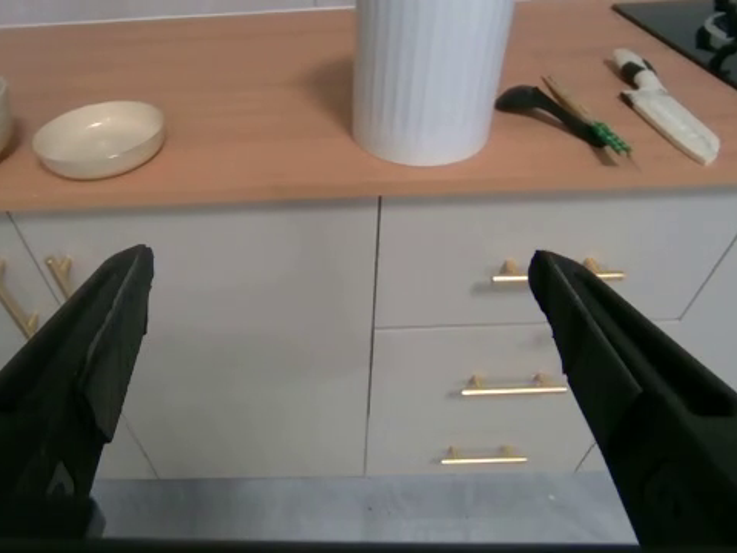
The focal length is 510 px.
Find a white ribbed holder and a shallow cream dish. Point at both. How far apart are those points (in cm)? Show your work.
White ribbed holder: at (429, 77), depth ~ 40.6 cm
Shallow cream dish: at (100, 137), depth ~ 52.7 cm
Offset across the image ~ 31.5 cm
Depth offset = 52.7 - 40.6 = 12.1 cm
Distance = sqrt(offset across the image**2 + depth offset**2) = sqrt(31.5**2 + 12.1**2) = 33.7 cm
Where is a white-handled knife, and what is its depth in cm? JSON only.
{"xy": [668, 114], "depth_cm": 50.0}
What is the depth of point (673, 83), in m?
0.571
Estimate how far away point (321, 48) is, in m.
0.711
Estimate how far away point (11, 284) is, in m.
0.561
